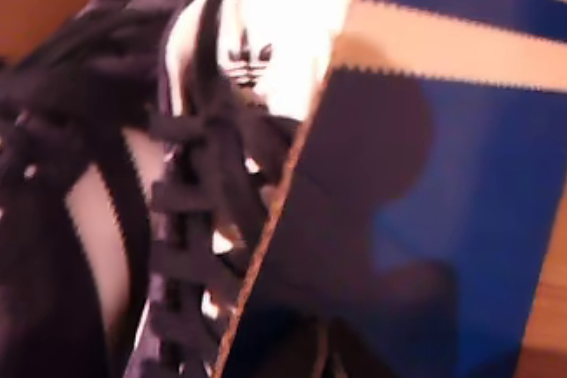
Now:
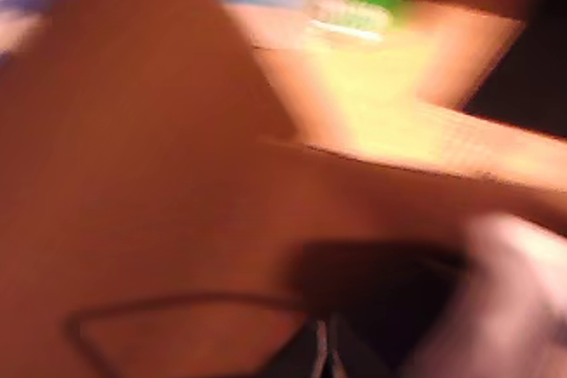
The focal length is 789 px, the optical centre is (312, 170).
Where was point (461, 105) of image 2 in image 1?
out of view
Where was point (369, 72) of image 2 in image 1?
out of view
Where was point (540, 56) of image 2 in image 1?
out of view
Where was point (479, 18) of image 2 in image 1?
out of view
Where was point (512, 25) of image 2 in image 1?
out of view
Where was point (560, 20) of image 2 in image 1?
out of view
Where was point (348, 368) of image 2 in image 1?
on the gripper
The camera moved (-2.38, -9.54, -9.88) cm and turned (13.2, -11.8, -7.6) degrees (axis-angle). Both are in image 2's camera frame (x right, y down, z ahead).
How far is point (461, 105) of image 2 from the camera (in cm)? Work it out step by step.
Same point in image 1: out of view, so can't triangulate
Depth by eye: about 55.4 cm
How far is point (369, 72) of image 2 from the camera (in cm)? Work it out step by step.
Same point in image 1: out of view, so can't triangulate
Depth by eye: about 65.0 cm
